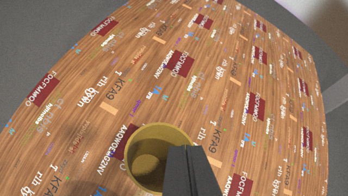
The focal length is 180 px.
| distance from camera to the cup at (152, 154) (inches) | 10.9 |
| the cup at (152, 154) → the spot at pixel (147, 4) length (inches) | 16.4 |
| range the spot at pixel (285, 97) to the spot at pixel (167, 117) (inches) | 14.5 |
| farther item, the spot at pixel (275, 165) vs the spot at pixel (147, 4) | spot at pixel (147, 4) |
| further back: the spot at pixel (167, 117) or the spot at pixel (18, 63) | spot at pixel (18, 63) |
